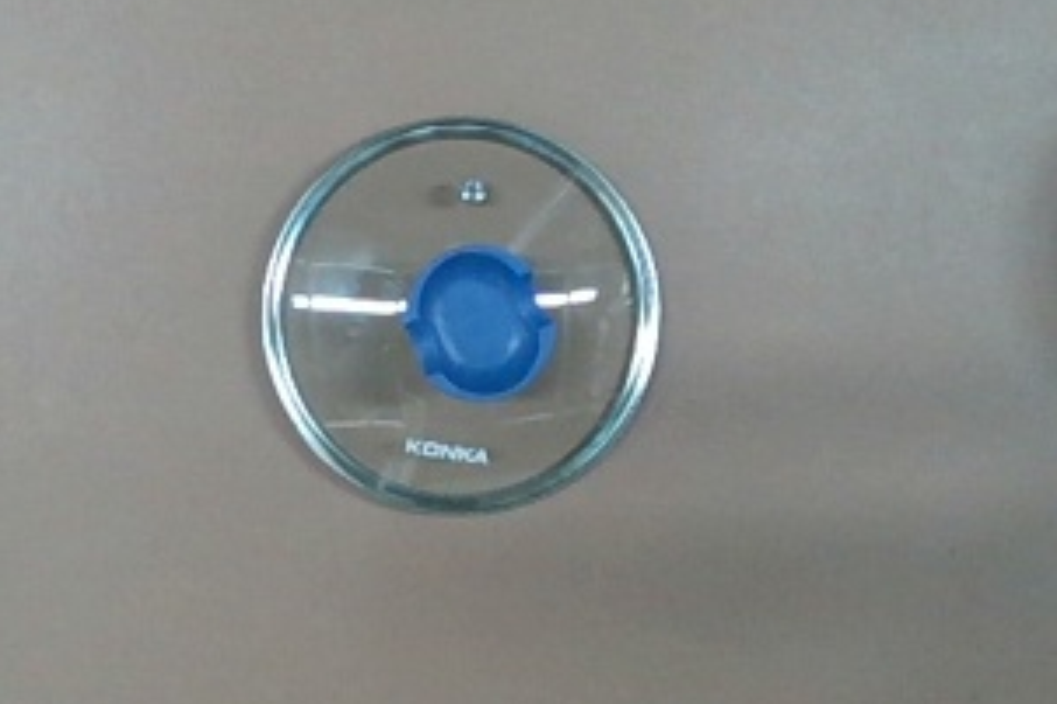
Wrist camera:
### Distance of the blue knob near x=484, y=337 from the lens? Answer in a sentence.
Looking through the camera, the blue knob near x=484, y=337 is about 54 centimetres away.

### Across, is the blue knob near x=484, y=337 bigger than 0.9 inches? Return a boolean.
True

